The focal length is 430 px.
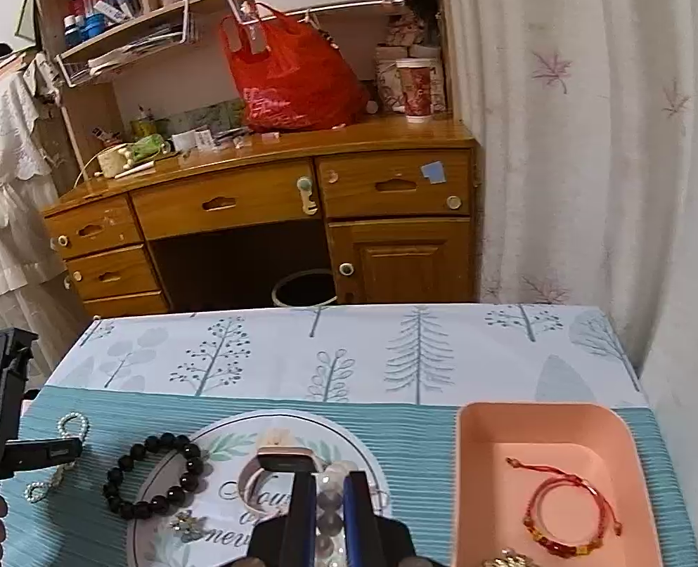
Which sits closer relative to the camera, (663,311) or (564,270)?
(663,311)

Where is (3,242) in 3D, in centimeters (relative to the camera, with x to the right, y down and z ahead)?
(-104.0, -18.8, 100.7)

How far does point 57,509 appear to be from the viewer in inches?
10.93

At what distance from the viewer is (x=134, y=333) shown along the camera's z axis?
0.501m

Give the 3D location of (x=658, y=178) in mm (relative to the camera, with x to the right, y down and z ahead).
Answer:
(305, -122, 340)

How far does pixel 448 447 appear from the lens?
305mm

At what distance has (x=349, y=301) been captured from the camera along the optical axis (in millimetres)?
1107

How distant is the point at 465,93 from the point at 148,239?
884mm

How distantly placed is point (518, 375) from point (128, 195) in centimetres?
102.4

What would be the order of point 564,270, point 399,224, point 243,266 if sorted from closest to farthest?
point 564,270 → point 399,224 → point 243,266

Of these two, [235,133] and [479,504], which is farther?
[235,133]

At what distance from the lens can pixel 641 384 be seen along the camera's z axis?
0.333 metres

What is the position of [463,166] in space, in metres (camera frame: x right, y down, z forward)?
(0.248, -0.262, 0.899)

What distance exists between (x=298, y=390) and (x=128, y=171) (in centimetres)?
101.9

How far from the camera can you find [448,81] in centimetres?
112.4

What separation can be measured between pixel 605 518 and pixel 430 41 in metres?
1.271

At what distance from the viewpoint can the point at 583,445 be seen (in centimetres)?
28.1

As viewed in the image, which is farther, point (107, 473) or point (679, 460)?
point (107, 473)

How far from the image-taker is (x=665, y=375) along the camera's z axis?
11.32 inches

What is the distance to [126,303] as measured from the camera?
118.7 centimetres

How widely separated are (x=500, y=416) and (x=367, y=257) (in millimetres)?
772

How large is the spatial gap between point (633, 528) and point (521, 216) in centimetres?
49.1

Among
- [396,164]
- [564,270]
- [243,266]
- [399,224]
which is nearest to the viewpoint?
[564,270]
